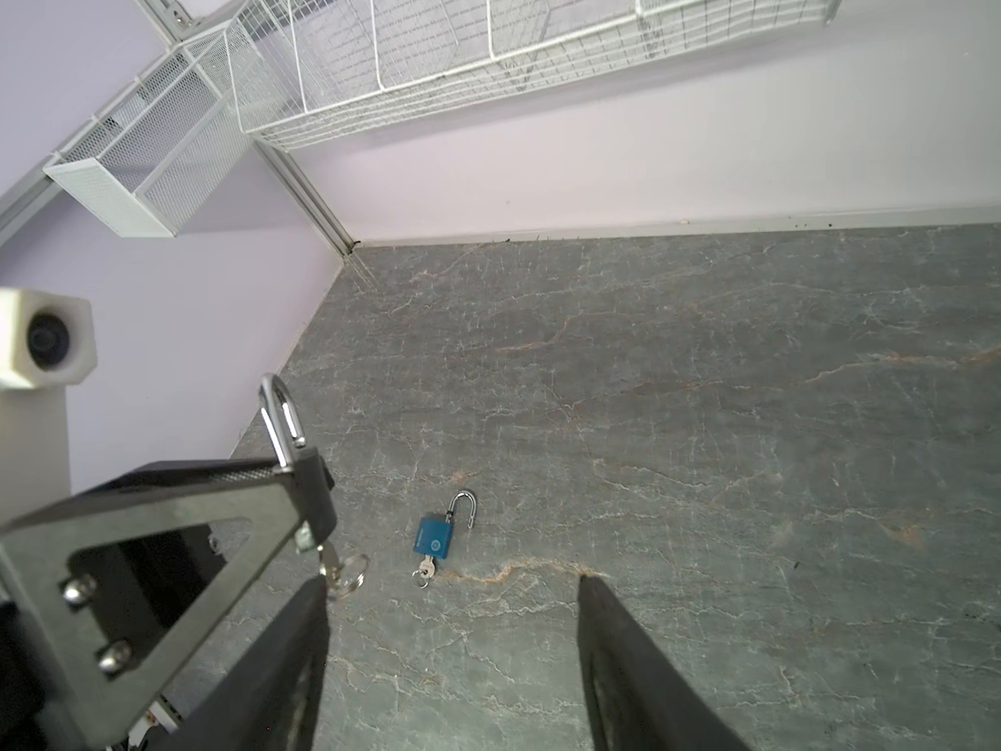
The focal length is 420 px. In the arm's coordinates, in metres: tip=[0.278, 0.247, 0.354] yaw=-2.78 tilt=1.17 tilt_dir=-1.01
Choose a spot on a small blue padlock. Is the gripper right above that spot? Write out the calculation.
Small blue padlock: pixel (435, 533)
Where the gripper would land: (627, 677)
Offset right in the image ≈ -0.168 m
Offset up in the image ≈ 0.124 m
Image right, in the arm's axes = (cos(yaw), sin(yaw)) = (cos(-2.78), sin(-2.78)) = (-0.935, -0.354)
Image up, in the arm's axes = (-sin(yaw), cos(yaw)) = (0.354, -0.935)
Move = offset right · image right + offset up · image up = -0.168 · (-0.935, -0.354) + 0.124 · (0.354, -0.935) = (0.201, -0.056) m
Target = tip + move = (0.278, 0.247) + (0.201, -0.056) = (0.479, 0.191) m
Length of the move = √(0.201² + (-0.056)²) = 0.209 m
Lined up (within 0.02 m)? 0.209 ≥ 0.02, so no
